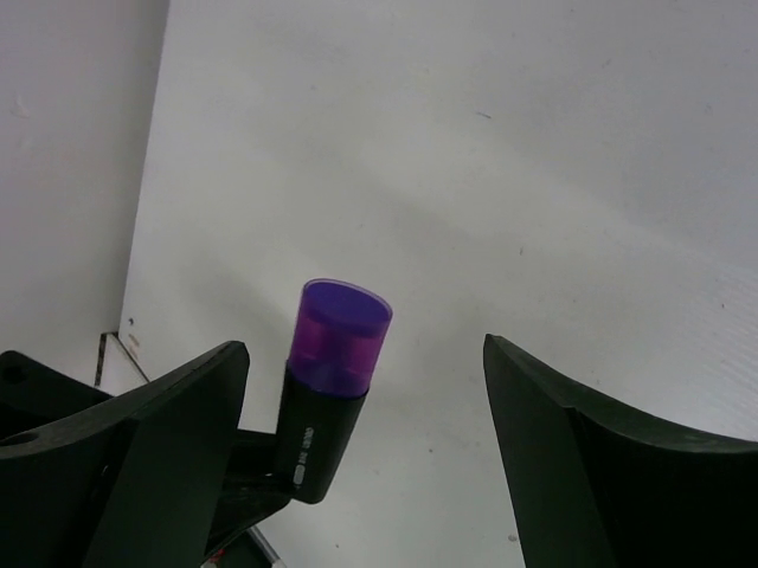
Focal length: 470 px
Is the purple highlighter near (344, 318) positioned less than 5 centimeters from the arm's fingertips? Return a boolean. true
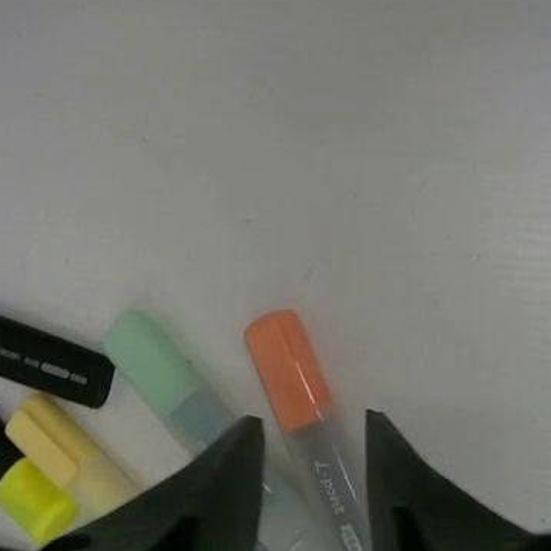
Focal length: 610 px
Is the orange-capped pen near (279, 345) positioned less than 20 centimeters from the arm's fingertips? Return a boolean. true
